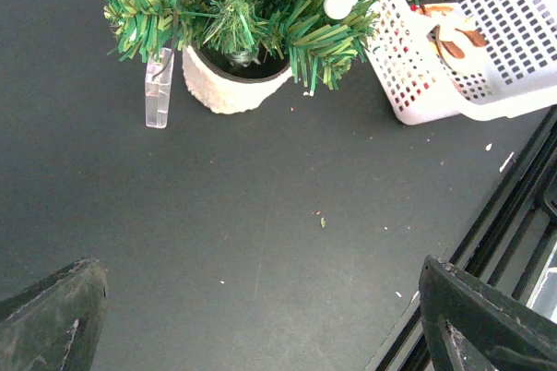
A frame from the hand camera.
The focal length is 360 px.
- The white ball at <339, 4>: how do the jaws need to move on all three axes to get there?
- right by 3.9 cm, up by 6.0 cm, forward by 13.8 cm
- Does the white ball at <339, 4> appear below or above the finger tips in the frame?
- above
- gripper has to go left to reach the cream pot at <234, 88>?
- yes
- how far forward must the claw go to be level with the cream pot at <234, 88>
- 21.9 cm
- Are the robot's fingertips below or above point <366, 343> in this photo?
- above
